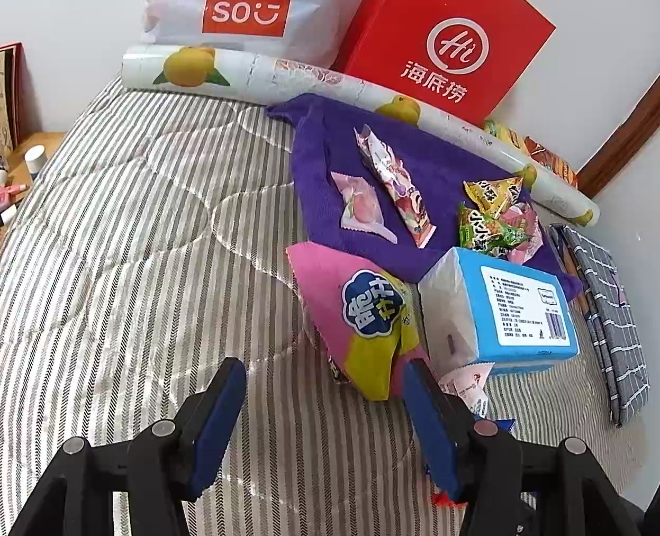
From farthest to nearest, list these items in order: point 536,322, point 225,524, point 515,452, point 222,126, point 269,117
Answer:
point 269,117
point 222,126
point 536,322
point 225,524
point 515,452

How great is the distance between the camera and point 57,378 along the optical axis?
0.440ft

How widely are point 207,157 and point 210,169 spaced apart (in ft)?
0.052

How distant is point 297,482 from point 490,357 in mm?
147

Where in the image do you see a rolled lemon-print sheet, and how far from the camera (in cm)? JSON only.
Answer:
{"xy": [277, 72], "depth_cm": 29.9}

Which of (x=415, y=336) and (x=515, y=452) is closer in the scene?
(x=515, y=452)

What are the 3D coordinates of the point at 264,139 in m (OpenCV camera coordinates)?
(-0.067, -0.133, 0.314)

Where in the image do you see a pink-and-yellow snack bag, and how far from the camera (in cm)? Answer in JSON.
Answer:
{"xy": [361, 321], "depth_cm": 17.2}

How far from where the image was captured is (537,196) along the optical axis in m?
0.480

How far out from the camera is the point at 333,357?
0.177m

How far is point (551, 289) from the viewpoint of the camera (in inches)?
10.23

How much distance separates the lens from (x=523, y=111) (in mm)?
520

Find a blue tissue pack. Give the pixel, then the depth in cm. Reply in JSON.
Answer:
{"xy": [515, 316], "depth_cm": 21.7}

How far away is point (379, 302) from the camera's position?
0.577ft

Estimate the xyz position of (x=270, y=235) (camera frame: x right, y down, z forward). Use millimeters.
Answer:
(-46, -26, 250)

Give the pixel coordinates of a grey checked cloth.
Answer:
(605,305)

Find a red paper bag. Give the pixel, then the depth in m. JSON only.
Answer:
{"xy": [446, 30], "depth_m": 0.300}

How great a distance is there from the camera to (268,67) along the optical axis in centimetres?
29.5

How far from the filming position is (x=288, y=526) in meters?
0.142

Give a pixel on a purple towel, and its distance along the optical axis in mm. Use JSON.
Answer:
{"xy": [324, 173], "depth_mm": 256}

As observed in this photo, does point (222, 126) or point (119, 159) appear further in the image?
point (222, 126)

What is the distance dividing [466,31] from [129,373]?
0.478 m

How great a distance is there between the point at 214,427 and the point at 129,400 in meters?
0.112
